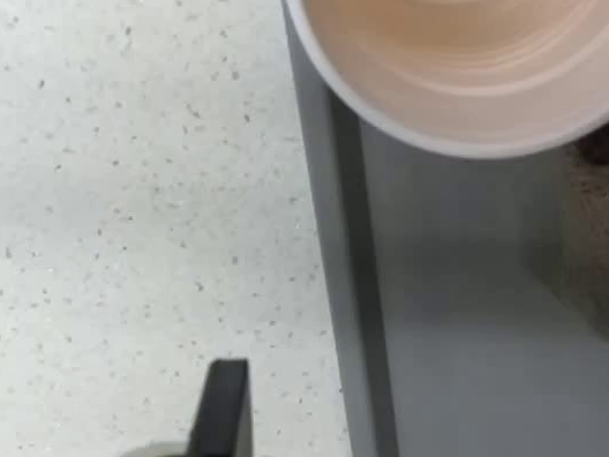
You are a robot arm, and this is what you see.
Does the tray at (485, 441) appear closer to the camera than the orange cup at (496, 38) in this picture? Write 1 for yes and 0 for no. 0
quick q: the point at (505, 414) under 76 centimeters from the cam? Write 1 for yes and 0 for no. 1
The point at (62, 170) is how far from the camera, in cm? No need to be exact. 34 centimeters
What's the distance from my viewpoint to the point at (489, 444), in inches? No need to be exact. 15 inches
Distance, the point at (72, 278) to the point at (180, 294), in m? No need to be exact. 0.05 meters
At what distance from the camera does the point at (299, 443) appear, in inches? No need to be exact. 15 inches
